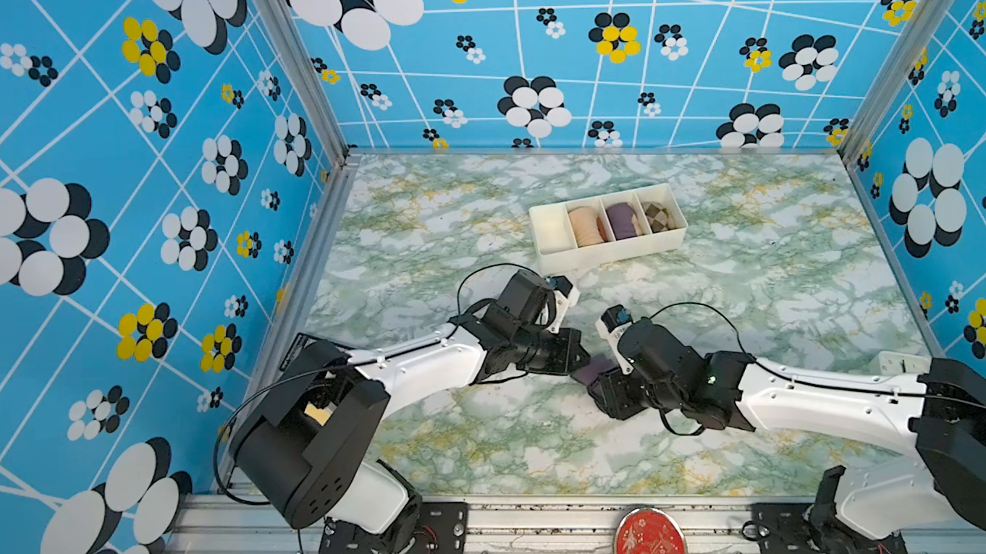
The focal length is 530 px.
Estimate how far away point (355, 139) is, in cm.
125.2
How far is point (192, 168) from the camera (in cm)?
79.6
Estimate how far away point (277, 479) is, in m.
0.43
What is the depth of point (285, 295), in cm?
104.9
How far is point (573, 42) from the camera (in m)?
1.06
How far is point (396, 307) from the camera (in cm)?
98.1
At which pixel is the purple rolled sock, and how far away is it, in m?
(620, 215), 1.048 m
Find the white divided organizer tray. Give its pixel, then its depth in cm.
(574, 231), 100.4 cm
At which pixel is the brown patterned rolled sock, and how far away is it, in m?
(659, 220), 1.039 m
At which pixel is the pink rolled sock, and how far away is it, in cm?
(589, 230), 101.7 cm
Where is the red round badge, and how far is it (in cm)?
(651, 547), 70.7 cm
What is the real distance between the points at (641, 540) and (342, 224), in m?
0.79
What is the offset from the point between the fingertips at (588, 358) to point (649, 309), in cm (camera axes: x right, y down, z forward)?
11.6, -5.5, 11.2
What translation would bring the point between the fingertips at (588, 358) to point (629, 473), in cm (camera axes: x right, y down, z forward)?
5.8, 15.6, -5.8
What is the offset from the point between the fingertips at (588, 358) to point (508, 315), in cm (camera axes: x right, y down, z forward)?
-11.5, -10.3, -15.7
